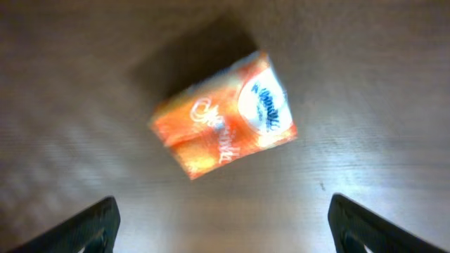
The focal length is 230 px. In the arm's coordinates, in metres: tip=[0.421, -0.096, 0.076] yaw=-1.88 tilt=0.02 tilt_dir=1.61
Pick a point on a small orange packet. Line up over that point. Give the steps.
Small orange packet: pixel (223, 121)
Where the gripper would land: (225, 146)
Gap right in the picture ≈ -0.001 m
Gap up in the picture ≈ 0.016 m
Picture right, in the arm's axes = (cos(yaw), sin(yaw)) = (cos(-1.88), sin(-1.88)) = (-0.304, -0.953)
Picture up, in the arm's axes = (-sin(yaw), cos(yaw)) = (0.953, -0.304)
Move = gap right × picture right + gap up × picture up = -0.001 × (-0.304, -0.953) + 0.016 × (0.953, -0.304) = (0.016, -0.004) m
New position = tip + move = (0.421, -0.096) + (0.016, -0.004) = (0.437, -0.100) m
Distance to move = √(0.016² + (-0.004)²) = 0.016 m
Already lined up (within 0.02 m)? 0.016 < 0.02, so yes
